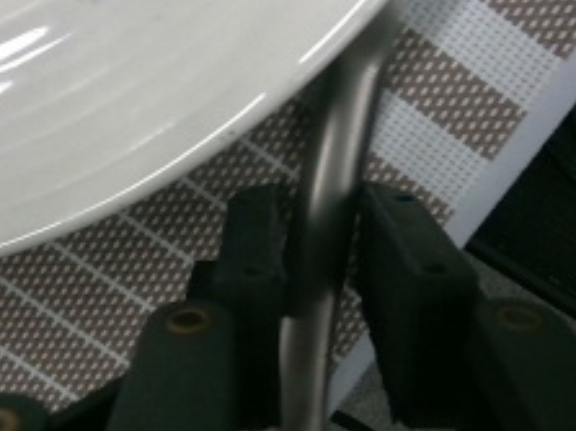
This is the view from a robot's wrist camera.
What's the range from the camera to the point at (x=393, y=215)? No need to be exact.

About 3 in.

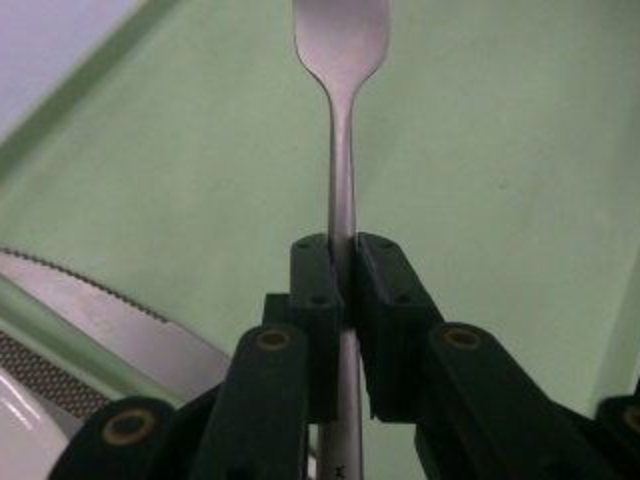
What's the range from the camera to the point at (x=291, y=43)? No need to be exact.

About 8 in.

